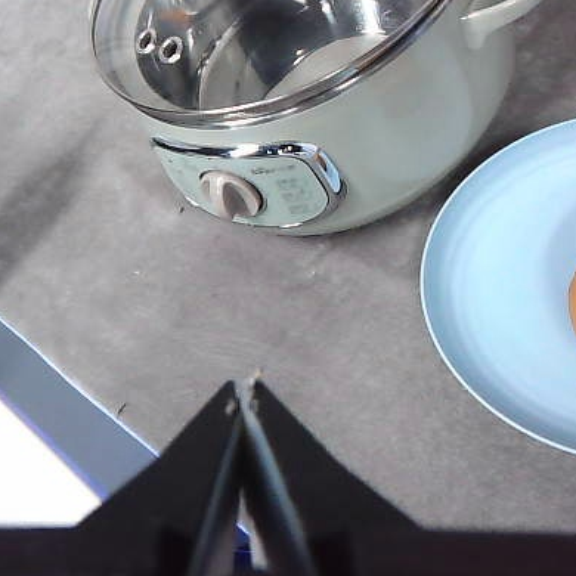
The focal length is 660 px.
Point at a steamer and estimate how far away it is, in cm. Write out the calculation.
Location: (350, 152)
Edge pixels: (102, 76), (508, 76)
Size in pixels = 508 - 102 = 406 px
True size ≈ 24.5 cm
Distance = focal length · true size / size in pixels = 660 · 24.5 / 406 = 39.8 cm
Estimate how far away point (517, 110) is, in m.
0.440
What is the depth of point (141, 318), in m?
0.486
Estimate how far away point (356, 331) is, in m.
0.414
